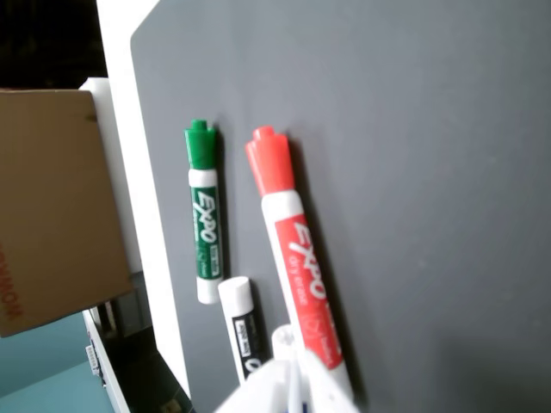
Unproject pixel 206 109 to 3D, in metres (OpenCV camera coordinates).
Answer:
(-0.040, -0.060, 0.177)

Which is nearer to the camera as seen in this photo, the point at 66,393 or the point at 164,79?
the point at 164,79

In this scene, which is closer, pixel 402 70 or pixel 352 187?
pixel 402 70

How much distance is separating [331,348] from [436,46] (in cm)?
10.9

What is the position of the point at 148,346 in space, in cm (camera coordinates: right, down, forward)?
(-109.5, 118.7, 261.9)

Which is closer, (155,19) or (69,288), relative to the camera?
(155,19)

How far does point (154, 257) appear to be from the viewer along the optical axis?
14.32 inches

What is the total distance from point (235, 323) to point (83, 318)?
2.997m

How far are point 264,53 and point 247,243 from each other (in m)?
0.100

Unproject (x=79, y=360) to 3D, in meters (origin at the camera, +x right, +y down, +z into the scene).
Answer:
(-1.679, 1.301, 2.571)

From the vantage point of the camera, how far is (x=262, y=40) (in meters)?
0.126

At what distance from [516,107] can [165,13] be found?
204 millimetres

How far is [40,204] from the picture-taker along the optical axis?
0.520 meters

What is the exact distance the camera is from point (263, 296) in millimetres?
173

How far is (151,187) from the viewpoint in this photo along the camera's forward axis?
304 millimetres

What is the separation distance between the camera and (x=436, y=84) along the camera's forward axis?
0.078m

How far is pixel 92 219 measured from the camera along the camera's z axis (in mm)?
573

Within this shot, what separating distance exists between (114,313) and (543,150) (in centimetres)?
231.8

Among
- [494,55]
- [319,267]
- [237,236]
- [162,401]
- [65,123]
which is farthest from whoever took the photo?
[162,401]

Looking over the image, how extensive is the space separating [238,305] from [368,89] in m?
0.132

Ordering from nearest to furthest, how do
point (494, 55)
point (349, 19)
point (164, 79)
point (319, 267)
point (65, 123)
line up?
1. point (494, 55)
2. point (349, 19)
3. point (319, 267)
4. point (164, 79)
5. point (65, 123)

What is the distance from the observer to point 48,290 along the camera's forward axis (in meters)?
0.543

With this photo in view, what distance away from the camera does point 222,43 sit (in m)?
0.148
